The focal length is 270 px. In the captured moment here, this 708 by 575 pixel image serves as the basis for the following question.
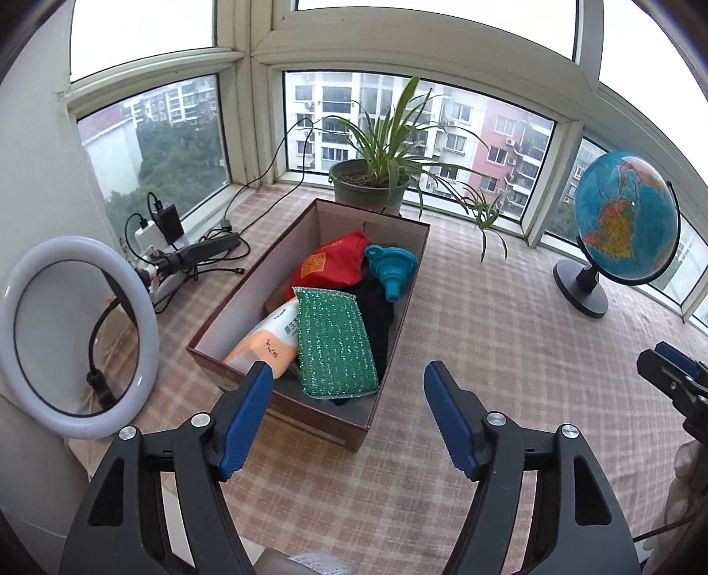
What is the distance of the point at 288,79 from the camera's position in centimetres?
48.1

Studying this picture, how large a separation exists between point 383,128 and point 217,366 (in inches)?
17.16

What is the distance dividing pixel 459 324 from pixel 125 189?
0.61 meters

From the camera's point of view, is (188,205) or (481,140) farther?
(188,205)

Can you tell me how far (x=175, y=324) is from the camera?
35.6 centimetres

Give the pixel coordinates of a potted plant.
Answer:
(372, 186)

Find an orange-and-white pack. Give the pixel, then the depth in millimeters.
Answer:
[266,343], 227 millimeters

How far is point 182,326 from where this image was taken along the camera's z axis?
0.35 metres

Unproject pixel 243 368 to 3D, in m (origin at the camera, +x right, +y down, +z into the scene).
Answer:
(-0.095, 0.067, 0.227)

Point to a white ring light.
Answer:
[75,336]

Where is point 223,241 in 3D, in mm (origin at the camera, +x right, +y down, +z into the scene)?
(-220, -92, 438)

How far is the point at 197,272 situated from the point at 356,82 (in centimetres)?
50.3

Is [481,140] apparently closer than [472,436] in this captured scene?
No

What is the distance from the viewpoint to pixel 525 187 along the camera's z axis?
50.4 centimetres

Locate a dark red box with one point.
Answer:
(394, 350)

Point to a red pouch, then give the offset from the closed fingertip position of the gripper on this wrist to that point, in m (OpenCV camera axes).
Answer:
(332, 266), offset (-0.020, -0.070, 0.210)

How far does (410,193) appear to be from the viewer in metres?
0.61

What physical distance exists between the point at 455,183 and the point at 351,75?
1.129 ft

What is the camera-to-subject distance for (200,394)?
290 mm

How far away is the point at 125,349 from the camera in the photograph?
0.32m

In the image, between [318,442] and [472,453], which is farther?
[318,442]

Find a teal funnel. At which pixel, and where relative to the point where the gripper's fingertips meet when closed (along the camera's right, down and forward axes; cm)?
[392, 270], offset (5.3, -6.3, 19.5)

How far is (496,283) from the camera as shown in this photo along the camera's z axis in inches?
17.60
